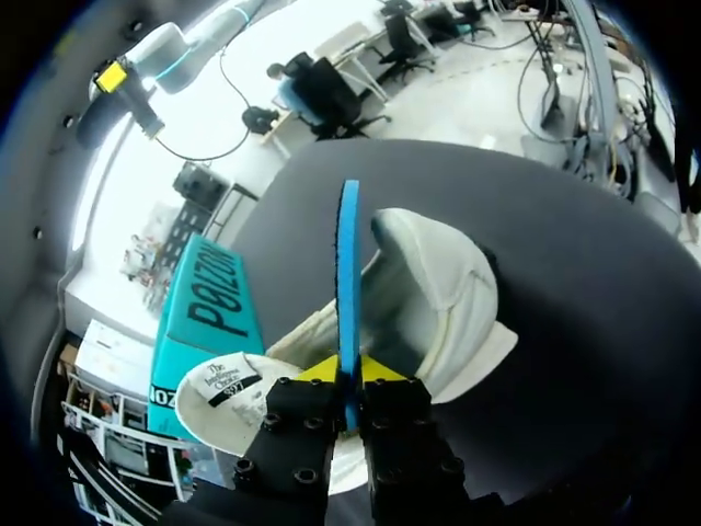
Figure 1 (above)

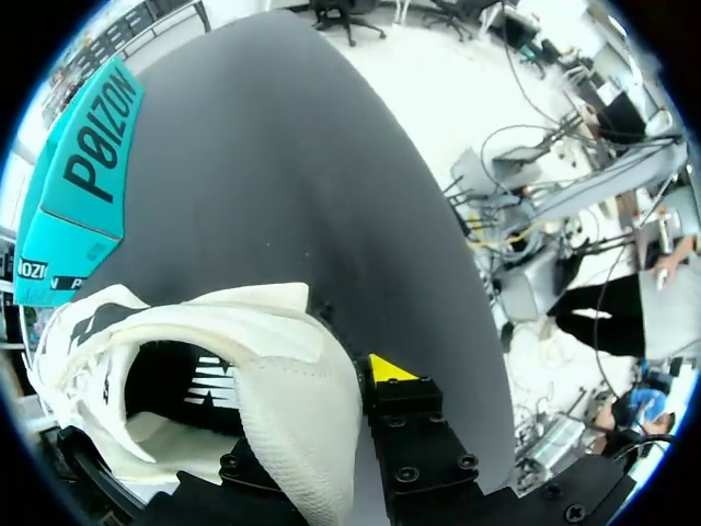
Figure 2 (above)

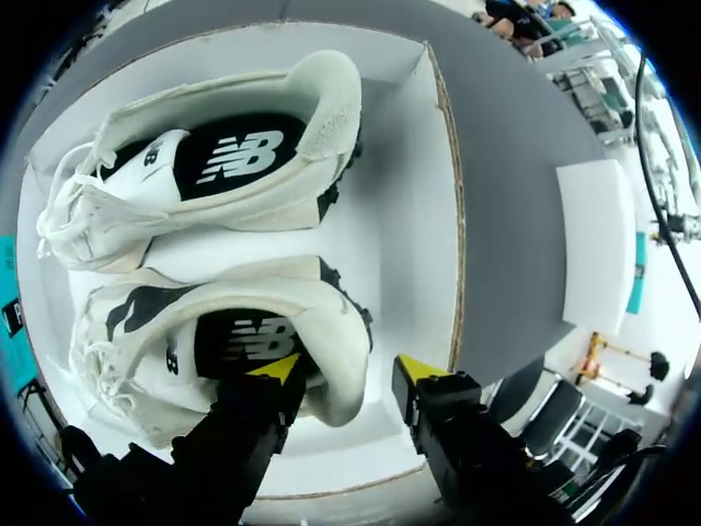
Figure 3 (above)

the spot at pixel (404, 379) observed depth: 0.094m
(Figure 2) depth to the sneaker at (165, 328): 0.070m
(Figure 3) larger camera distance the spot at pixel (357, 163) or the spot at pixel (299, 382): the spot at pixel (357, 163)
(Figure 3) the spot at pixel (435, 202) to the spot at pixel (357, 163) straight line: 0.096m
